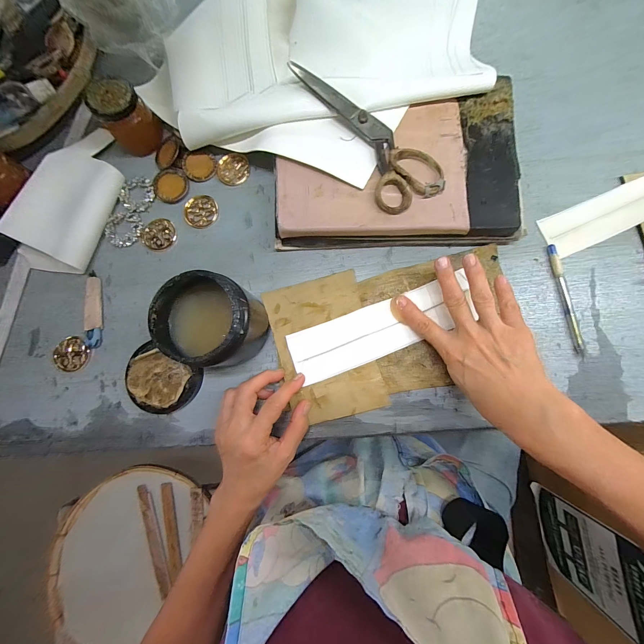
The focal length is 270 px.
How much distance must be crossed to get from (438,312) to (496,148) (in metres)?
0.206

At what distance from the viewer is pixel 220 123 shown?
0.344 m

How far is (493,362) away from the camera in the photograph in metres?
0.258

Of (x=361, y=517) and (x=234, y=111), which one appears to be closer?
(x=361, y=517)

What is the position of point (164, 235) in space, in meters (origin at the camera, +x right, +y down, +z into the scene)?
(-0.216, -0.119, 0.371)

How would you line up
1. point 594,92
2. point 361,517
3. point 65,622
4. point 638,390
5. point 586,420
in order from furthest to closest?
1. point 65,622
2. point 594,92
3. point 638,390
4. point 361,517
5. point 586,420

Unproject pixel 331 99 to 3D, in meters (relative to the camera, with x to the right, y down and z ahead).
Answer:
(0.011, -0.262, 0.320)

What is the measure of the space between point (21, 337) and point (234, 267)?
297 mm

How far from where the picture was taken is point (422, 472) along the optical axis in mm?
356

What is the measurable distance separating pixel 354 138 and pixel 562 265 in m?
0.301

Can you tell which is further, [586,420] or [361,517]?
[361,517]

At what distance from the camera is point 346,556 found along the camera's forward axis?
20.7 cm

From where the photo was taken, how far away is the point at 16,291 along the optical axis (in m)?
0.368

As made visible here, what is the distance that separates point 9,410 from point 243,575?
37.5 cm

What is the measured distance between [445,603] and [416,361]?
20.7cm

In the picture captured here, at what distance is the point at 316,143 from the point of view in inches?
13.03

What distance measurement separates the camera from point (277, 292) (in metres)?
0.344

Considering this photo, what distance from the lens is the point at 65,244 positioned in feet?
1.150

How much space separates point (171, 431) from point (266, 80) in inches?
18.77

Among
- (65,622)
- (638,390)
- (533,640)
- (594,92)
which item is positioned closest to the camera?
(533,640)

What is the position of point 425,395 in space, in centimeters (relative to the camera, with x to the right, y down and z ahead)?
(12.6, 8.9, 32.8)

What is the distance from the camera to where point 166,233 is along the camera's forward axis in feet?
1.218

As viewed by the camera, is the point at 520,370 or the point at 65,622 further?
the point at 65,622
